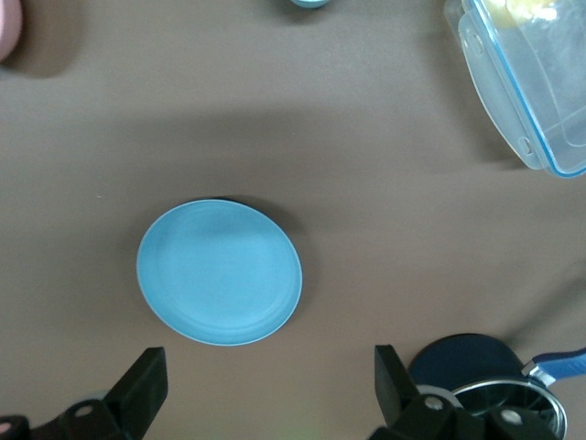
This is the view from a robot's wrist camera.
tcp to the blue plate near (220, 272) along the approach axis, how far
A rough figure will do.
Approx. 11 in.
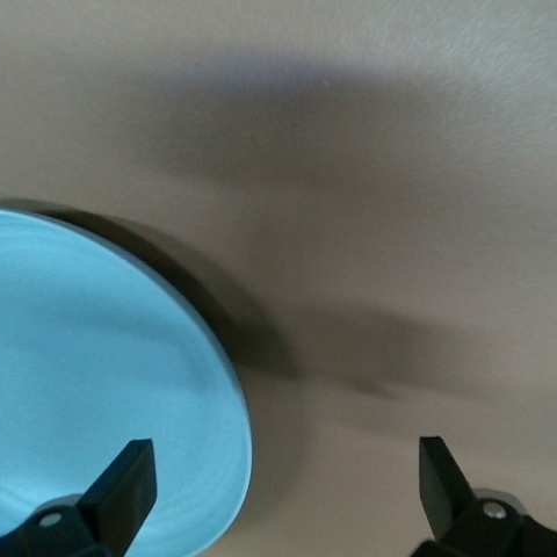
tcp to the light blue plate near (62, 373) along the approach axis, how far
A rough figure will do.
Approx. 2 in.
